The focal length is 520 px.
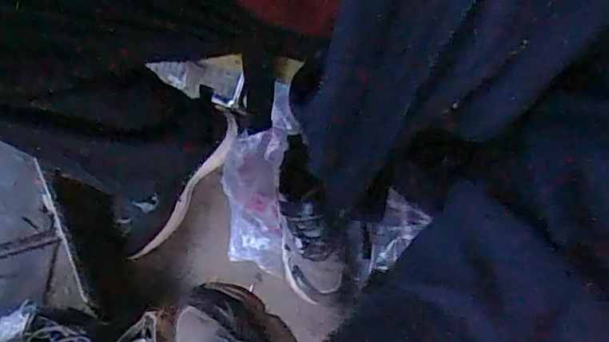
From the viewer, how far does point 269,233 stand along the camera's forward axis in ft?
2.388

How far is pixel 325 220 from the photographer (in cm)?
65.9

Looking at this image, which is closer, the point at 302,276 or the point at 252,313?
the point at 252,313

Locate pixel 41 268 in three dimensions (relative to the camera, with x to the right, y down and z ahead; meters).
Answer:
(-0.391, 0.144, 0.766)

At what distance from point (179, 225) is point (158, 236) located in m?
0.034

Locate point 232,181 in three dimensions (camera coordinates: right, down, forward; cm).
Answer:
(-10.2, 1.5, 73.1)

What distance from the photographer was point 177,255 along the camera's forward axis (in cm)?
75.4

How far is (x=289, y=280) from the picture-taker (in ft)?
2.307

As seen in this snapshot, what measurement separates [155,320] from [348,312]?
239 mm

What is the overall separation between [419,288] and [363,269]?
2.98 inches

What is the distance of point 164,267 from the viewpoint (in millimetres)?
746

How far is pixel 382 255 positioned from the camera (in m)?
0.638

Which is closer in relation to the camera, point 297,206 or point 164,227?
point 297,206

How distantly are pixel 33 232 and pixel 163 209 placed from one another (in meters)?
0.201

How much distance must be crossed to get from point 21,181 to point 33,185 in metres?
0.019

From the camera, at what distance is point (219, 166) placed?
2.545 ft

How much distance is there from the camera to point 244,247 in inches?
28.55

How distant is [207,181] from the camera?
0.773 meters

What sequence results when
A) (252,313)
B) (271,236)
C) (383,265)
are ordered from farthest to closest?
1. (271,236)
2. (383,265)
3. (252,313)

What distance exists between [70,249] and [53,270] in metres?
0.130

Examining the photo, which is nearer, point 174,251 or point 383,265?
point 383,265

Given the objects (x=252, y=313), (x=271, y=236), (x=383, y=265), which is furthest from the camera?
(x=271, y=236)

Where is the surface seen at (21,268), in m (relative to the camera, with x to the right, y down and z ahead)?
(-0.423, 0.146, 0.770)
